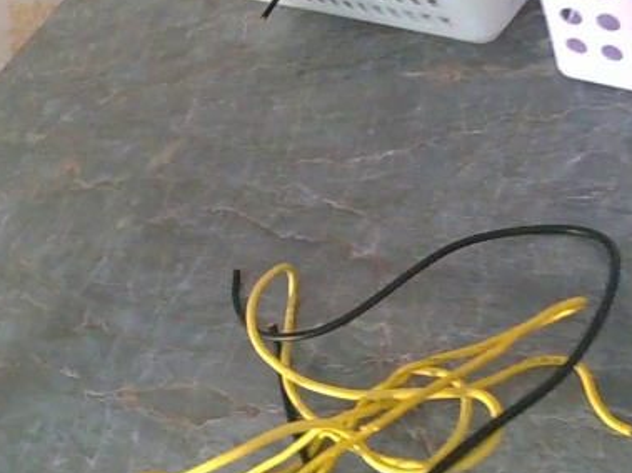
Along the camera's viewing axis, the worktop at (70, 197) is 0.40 m out.
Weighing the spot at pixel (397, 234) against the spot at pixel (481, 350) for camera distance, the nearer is the spot at pixel (481, 350).
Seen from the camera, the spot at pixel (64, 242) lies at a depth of 0.37 m.
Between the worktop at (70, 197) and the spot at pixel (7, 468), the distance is 0.16 m.
